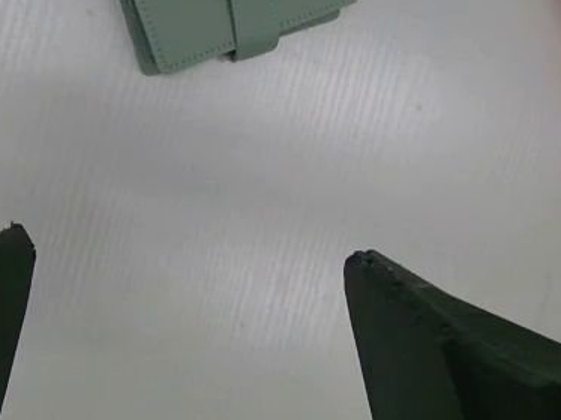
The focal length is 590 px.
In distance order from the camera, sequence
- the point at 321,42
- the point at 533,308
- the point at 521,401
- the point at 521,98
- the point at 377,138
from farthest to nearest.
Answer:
the point at 533,308 > the point at 521,98 > the point at 377,138 > the point at 321,42 > the point at 521,401

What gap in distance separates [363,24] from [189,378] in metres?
0.21

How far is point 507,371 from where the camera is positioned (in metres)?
0.08

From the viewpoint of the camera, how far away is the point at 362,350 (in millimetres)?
138

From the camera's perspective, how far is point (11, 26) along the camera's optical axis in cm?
24.3

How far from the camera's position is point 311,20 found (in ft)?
0.91

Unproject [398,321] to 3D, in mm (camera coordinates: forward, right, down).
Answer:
(112, 21, 20)

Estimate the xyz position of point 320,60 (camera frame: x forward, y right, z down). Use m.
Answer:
(0.300, 0.020, -0.076)

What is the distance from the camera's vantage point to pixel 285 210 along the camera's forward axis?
1.020 ft

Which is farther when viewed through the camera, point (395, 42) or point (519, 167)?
point (519, 167)

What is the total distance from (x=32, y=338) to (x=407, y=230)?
208 mm

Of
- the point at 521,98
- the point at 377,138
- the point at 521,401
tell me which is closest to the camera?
the point at 521,401

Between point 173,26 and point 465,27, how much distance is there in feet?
0.54

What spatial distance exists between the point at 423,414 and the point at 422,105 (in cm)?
25.0

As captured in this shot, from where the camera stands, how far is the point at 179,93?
10.89 inches

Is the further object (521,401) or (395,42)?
(395,42)

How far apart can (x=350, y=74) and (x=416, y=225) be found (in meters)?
0.10

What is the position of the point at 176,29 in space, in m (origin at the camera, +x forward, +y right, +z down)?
(0.254, -0.046, -0.080)

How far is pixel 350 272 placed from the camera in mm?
149

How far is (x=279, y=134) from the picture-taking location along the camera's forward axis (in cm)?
30.1

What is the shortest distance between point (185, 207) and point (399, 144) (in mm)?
123

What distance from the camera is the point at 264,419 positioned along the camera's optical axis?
0.33m

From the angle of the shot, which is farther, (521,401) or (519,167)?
(519,167)
